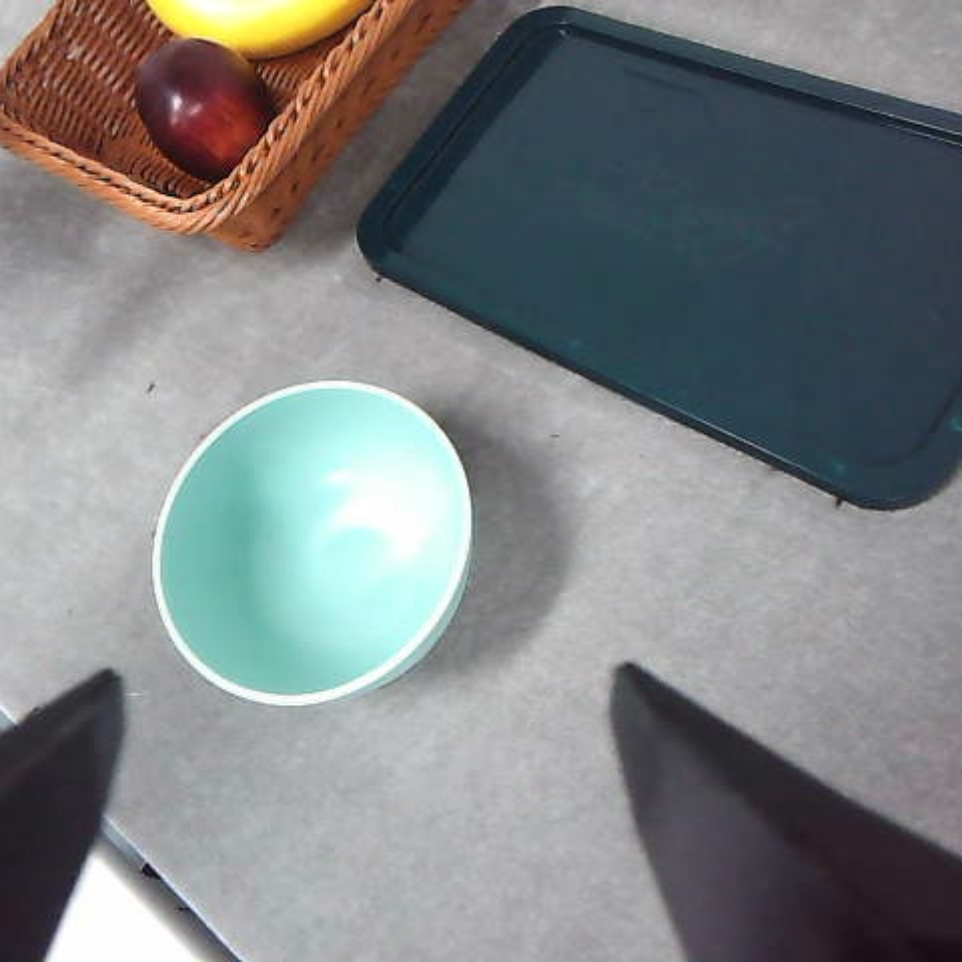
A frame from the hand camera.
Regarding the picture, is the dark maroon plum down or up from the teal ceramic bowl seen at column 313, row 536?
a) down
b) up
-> b)
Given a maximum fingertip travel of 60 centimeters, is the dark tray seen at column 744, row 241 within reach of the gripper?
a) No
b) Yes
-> b)
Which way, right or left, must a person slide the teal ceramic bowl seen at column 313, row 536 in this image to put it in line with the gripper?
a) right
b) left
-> a)
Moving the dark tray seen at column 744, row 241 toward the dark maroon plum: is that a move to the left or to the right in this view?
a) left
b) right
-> a)
